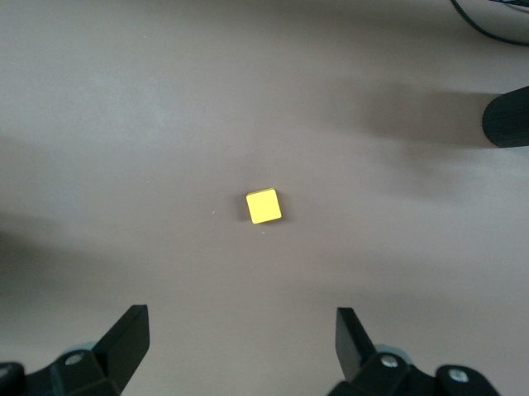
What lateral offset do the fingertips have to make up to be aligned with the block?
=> Right: 0.5 inches
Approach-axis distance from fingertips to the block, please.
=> 14.9 inches
